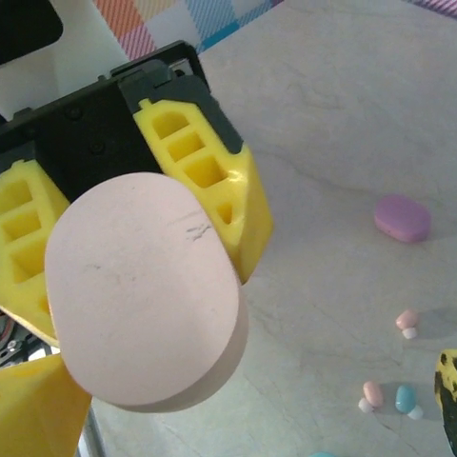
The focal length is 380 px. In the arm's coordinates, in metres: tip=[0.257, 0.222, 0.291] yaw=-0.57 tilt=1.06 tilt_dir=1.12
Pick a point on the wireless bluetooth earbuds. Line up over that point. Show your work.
Wireless bluetooth earbuds: pixel (371, 393)
Where the gripper would land: (263, 370)
Offset right in the image ~ 0.038 m
Offset up in the image ~ 0.040 m (measured parallel to the ground, though from here the point appears below the landing spot)
Image right, in the arm's axes = (cos(yaw), sin(yaw)) = (cos(-0.57), sin(-0.57)) = (0.842, -0.540)
Image up, in the arm's axes = (-sin(yaw), cos(yaw)) = (0.540, 0.842)
Move = offset right * image right + offset up * image up = 0.038 * (0.842, -0.540) + 0.040 * (0.540, 0.842) = (0.054, 0.013) m
Goal = tip + move = (0.257, 0.222) + (0.054, 0.013) = (0.311, 0.235) m
Length of the move = sqrt(0.054**2 + 0.013**2) = 0.056 m
Lined up already (within 0.02 m)? 0.056 >= 0.02, so no
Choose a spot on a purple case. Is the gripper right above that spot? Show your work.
Purple case: pixel (402, 217)
Where the gripper would land: (263, 370)
Offset right in the image ~ 0.097 m
Offset up in the image ~ 0.205 m
Image right, in the arm's axes = (cos(yaw), sin(yaw)) = (cos(-0.57), sin(-0.57)) = (0.842, -0.540)
Image up, in the arm's axes = (-sin(yaw), cos(yaw)) = (0.540, 0.842)
Move = offset right * image right + offset up * image up = 0.097 * (0.842, -0.540) + 0.205 * (0.540, 0.842) = (0.192, 0.120) m
Goal = tip + move = (0.257, 0.222) + (0.192, 0.120) = (0.449, 0.342) m
Length of the move = sqrt(0.192**2 + 0.120**2) = 0.226 m
Lined up (within 0.02 m)? 0.226 >= 0.02, so no
